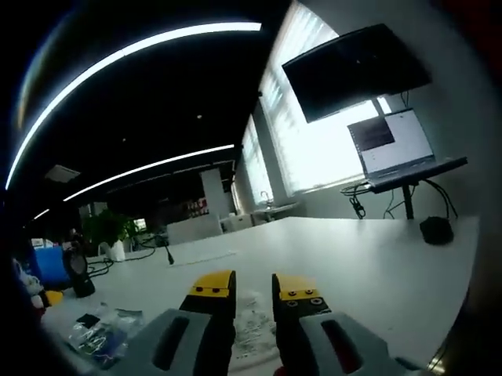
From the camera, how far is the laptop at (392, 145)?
The depth is 47.7 cm.

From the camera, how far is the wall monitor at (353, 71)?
The depth is 50.6 cm.

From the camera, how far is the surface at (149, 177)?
The depth is 415.9 cm.

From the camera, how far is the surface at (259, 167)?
The depth is 371.5 cm.

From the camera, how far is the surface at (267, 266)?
The depth is 35.7 cm.

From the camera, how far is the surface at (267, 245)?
The depth is 53.9 cm.

